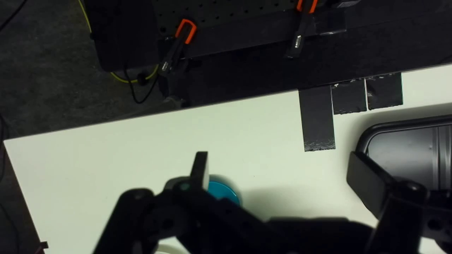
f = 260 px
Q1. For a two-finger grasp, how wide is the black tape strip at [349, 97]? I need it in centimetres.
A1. 5 cm

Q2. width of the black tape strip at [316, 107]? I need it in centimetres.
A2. 5 cm

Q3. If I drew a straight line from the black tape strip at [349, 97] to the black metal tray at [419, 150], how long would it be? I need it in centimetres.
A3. 14 cm

